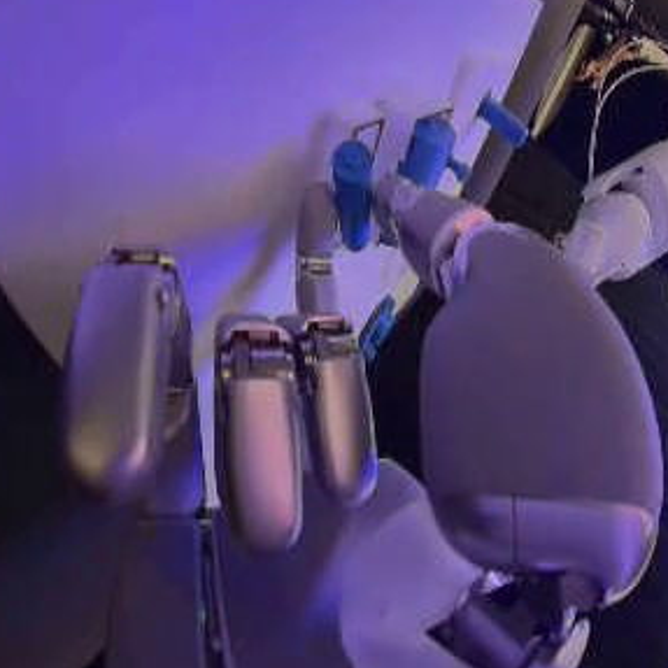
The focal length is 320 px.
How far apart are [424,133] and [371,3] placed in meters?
0.054

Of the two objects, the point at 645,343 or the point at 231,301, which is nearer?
the point at 231,301

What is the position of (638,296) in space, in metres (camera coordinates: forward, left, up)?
(1.315, -1.829, 0.118)

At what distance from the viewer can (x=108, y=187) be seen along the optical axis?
2.50 inches

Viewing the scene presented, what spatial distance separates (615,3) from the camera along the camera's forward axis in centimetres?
31.6

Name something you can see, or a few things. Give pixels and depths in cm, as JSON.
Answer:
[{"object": "task board", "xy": [173, 52], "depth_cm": 5.6}]

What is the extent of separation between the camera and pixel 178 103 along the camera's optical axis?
0.065 m

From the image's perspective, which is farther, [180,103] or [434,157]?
[434,157]

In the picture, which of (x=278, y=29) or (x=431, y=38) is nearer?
(x=278, y=29)

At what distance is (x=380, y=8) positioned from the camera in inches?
3.48

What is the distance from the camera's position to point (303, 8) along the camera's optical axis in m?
0.071

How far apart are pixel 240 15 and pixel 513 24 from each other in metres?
0.238

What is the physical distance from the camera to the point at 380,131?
0.381 feet

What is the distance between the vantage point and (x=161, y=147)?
69 mm

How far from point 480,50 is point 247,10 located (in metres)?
0.179

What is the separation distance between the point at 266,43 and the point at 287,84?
1.5 cm

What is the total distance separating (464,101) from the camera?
0.606 ft

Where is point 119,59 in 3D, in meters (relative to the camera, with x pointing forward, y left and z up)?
(0.048, 0.048, 0.044)
